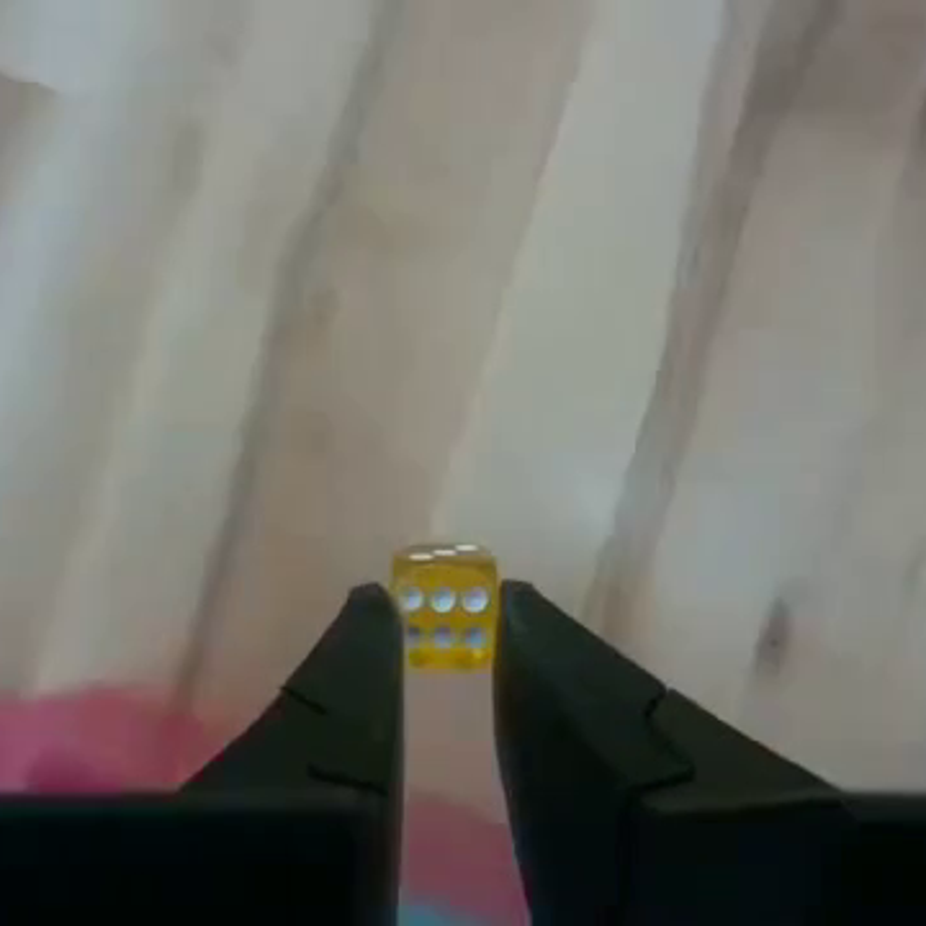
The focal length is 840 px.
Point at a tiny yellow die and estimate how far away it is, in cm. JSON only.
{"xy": [446, 592], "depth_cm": 9.8}
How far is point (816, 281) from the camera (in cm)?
21.0
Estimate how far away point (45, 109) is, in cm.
22.3
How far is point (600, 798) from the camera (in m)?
0.066
